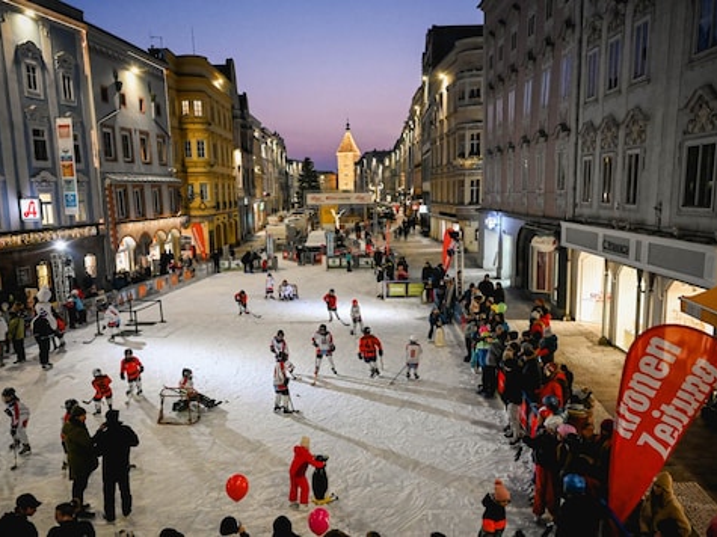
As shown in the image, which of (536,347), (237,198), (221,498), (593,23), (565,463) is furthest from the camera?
(237,198)

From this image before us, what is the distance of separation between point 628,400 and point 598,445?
65.2 inches

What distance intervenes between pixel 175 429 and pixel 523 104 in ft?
69.2

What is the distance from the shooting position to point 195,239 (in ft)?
129

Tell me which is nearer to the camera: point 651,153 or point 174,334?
point 651,153

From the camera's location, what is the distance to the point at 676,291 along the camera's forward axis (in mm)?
13463

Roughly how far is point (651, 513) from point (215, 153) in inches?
1670

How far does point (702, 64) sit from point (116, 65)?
3063cm

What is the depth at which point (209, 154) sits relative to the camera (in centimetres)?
4144

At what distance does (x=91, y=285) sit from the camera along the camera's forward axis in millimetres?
26151

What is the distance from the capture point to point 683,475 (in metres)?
9.18

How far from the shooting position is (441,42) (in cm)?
5052

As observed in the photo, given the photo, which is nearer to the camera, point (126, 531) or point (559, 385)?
point (126, 531)

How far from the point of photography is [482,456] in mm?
10328

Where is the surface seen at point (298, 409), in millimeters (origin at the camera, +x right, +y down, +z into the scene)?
(-1528, 3551, 12620)

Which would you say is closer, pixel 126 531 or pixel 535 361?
pixel 126 531

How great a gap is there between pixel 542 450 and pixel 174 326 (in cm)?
1690

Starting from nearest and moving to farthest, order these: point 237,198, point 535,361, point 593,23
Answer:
point 535,361 < point 593,23 < point 237,198

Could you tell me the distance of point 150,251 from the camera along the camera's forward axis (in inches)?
1354

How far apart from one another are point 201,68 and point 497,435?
3852 centimetres

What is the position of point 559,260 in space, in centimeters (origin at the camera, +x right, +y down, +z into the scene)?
(797, -33, 2033)

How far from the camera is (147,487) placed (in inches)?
368

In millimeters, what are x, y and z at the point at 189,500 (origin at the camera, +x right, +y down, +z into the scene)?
(-3042, 4163, 8952)
